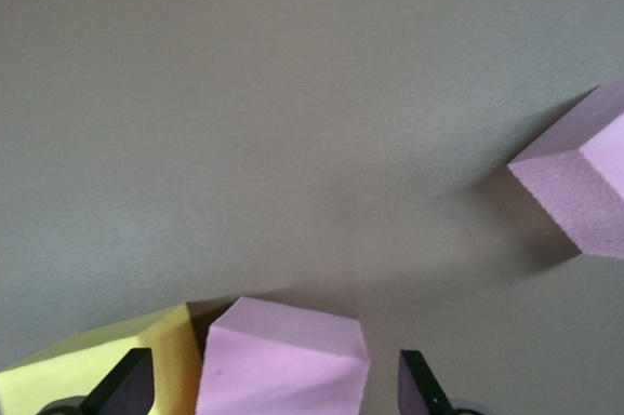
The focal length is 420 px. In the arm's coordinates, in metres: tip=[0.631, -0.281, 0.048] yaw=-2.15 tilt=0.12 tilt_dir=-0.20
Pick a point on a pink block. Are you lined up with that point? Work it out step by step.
Pink block: at (278, 395)
Going straight down, the gripper lands at: (275, 373)
Gap right in the image ≈ 0.002 m
Gap up in the image ≈ -0.007 m
Image right, in the arm's axes = (cos(yaw), sin(yaw)) = (cos(-2.15), sin(-2.15)) = (-0.547, -0.837)
Image up, in the arm's axes = (-sin(yaw), cos(yaw)) = (0.837, -0.547)
Move = gap right × image right + gap up × image up = 0.002 × (-0.547, -0.837) + (-0.007) × (0.837, -0.547) = (-0.007, 0.002) m
Target = tip + move = (0.631, -0.281) + (-0.007, 0.002) = (0.624, -0.279) m
Distance to move = √((-0.007)² + 0.002²) = 0.007 m
Lined up (within 0.02 m)? 0.007 < 0.02, so yes
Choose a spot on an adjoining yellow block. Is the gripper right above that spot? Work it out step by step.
Adjoining yellow block: at (94, 366)
Going straight down, the gripper lands at: (275, 373)
Gap right in the image ≈ -0.070 m
Gap up in the image ≈ 0.004 m
Image right, in the arm's axes = (cos(yaw), sin(yaw)) = (cos(-2.15), sin(-2.15)) = (-0.547, -0.837)
Image up, in the arm's axes = (-sin(yaw), cos(yaw)) = (0.837, -0.547)
Move = gap right × image right + gap up × image up = -0.070 × (-0.547, -0.837) + 0.004 × (0.837, -0.547) = (0.042, 0.056) m
Target = tip + move = (0.631, -0.281) + (0.042, 0.056) = (0.673, -0.225) m
Distance to move = √(0.042² + 0.056²) = 0.070 m
Lined up (within 0.02 m)? 0.070 ≥ 0.02, so no
